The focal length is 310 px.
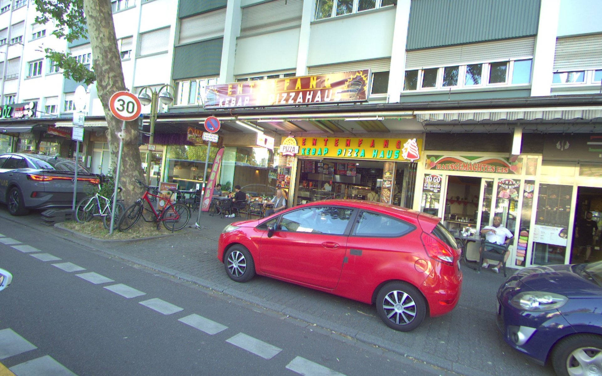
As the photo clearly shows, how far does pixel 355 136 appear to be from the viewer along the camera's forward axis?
10.2 meters

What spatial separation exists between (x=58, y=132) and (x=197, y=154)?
7.82 meters

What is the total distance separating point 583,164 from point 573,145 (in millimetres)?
864

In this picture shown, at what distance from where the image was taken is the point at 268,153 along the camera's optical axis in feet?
48.0

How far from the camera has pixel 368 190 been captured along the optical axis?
15.7 meters

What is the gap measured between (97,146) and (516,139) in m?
20.6

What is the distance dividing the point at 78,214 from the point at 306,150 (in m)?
6.91

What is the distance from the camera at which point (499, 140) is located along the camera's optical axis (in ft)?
26.9

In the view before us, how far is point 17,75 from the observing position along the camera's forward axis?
24671 mm

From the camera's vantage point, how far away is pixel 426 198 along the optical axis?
902 cm

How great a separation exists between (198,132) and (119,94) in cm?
557

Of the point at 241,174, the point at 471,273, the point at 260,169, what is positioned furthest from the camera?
the point at 241,174

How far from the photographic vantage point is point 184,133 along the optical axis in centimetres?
1412

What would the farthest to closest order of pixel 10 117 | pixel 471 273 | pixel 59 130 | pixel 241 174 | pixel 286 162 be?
pixel 10 117 > pixel 59 130 > pixel 241 174 > pixel 286 162 > pixel 471 273

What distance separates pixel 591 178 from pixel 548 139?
1.51 metres

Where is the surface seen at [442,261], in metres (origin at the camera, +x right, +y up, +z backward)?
(1.67, -0.75, -3.68)

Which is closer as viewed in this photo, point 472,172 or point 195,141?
point 472,172

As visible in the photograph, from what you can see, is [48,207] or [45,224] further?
[48,207]

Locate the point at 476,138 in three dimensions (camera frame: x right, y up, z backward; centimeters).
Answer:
(473, 151, -843)

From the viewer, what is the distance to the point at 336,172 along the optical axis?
552 inches

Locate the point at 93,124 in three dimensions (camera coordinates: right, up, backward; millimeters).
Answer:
(-9572, 3183, -14192)

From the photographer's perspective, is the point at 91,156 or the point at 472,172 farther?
the point at 91,156

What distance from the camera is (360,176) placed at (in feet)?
50.1
